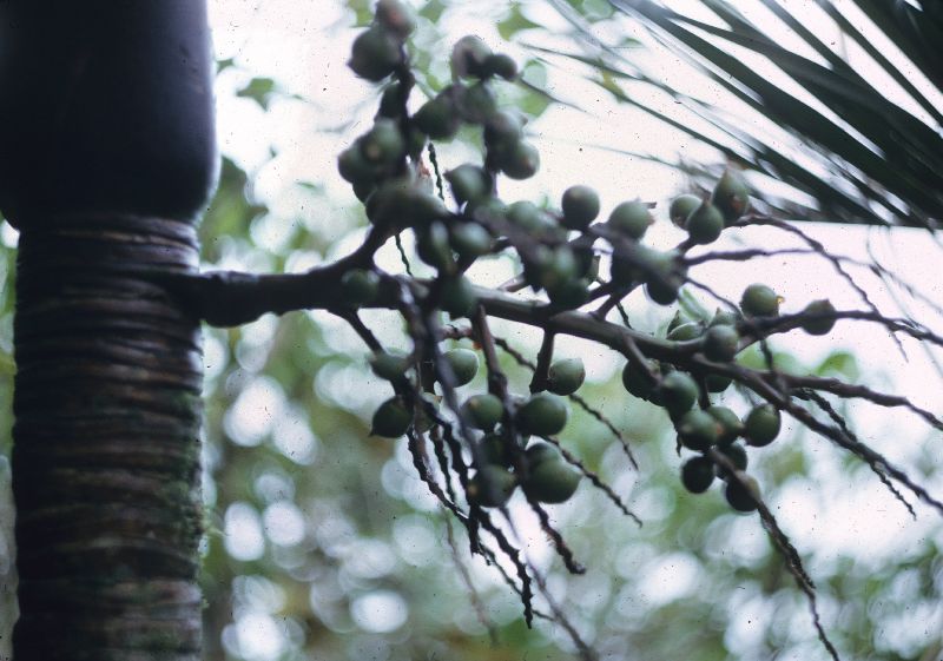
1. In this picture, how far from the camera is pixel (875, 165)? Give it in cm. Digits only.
74
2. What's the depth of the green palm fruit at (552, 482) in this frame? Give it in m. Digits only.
0.62
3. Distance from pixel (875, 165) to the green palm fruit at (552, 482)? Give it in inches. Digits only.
9
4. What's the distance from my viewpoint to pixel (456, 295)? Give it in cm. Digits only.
62
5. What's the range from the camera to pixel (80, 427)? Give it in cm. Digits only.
65
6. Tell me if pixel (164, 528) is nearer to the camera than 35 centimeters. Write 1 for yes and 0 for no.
0
